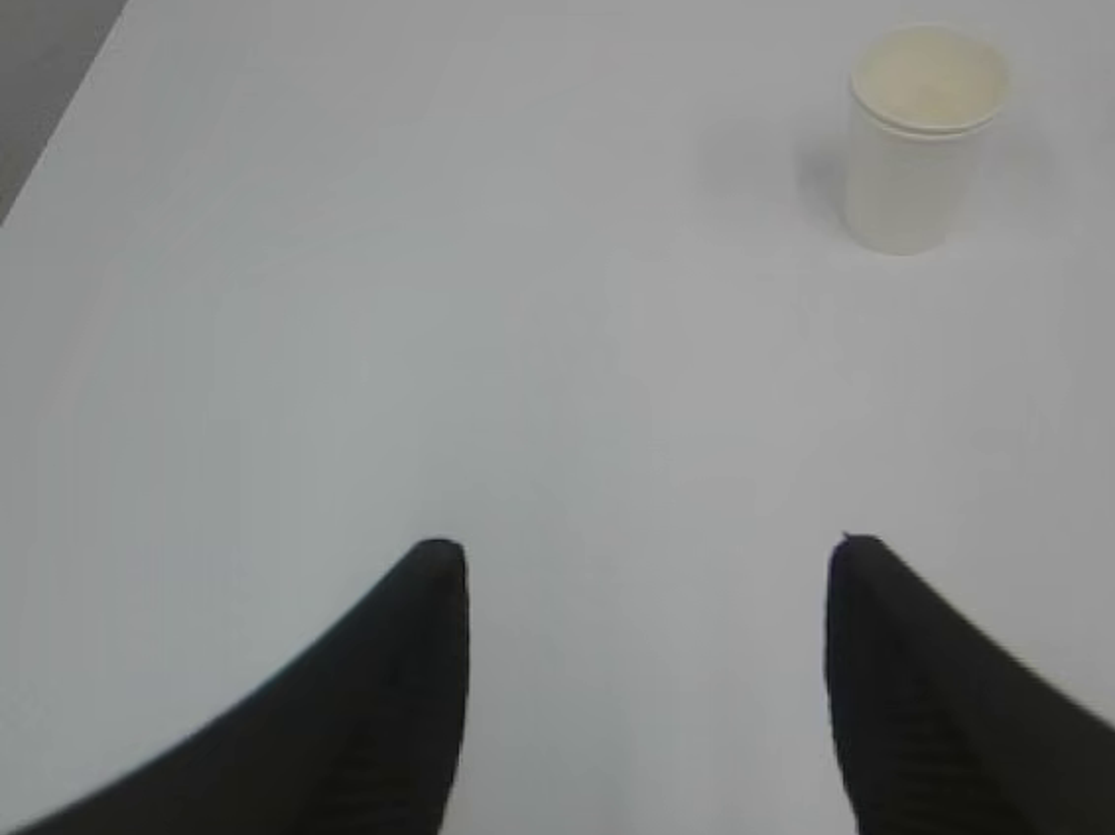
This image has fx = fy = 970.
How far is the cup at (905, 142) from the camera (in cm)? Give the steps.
Physical size ≈ 10.2 cm
Edge pixels: (865, 244), (951, 30)
Size in pixels = √((951 − 865)² + (244 − 30)²) = 231 px
Distance from the camera = focal length × physical size ÷ size in pixels = 970 × 10.2 ÷ 231 = 42.8 cm
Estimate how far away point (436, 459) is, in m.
0.409
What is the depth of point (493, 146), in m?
0.533
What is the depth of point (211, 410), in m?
0.432
